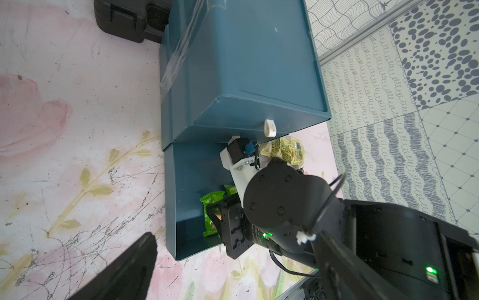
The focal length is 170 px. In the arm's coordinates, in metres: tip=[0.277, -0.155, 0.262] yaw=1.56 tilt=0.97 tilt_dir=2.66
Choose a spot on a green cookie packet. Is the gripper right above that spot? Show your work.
Green cookie packet: at (215, 195)
Going straight down, the gripper lands at: (156, 223)
Gap right in the image ≈ 0.099 m
Gap up in the image ≈ 0.047 m
Image right, in the arm's axes = (cos(yaw), sin(yaw)) = (cos(1.56), sin(1.56)) = (0.011, 1.000)
Image up, in the arm's axes = (-sin(yaw), cos(yaw)) = (-1.000, 0.011)
Move = gap right × image right + gap up × image up = 0.099 × (0.011, 1.000) + 0.047 × (-1.000, 0.011) = (-0.046, 0.100) m
Target = tip + move = (0.277, -0.155) + (-0.046, 0.100) = (0.231, -0.055) m
Distance to move = √((-0.046)² + 0.100²) = 0.110 m
Lined up (within 0.02 m)? 0.110 ≥ 0.02, so no
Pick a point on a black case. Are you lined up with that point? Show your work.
Black case: at (135, 20)
Going straight down, the gripper lands at: (156, 223)
Gap right in the image ≈ -0.092 m
Gap up in the image ≈ 0.302 m
Image right, in the arm's axes = (cos(yaw), sin(yaw)) = (cos(1.56), sin(1.56)) = (0.011, 1.000)
Image up, in the arm's axes = (-sin(yaw), cos(yaw)) = (-1.000, 0.011)
Move = gap right × image right + gap up × image up = -0.092 × (0.011, 1.000) + 0.302 × (-1.000, 0.011) = (-0.303, -0.089) m
Target = tip + move = (0.277, -0.155) + (-0.303, -0.089) = (-0.026, -0.244) m
Distance to move = √((-0.303)² + (-0.089)²) = 0.316 m
Lined up (within 0.02 m)? 0.316 ≥ 0.02, so no
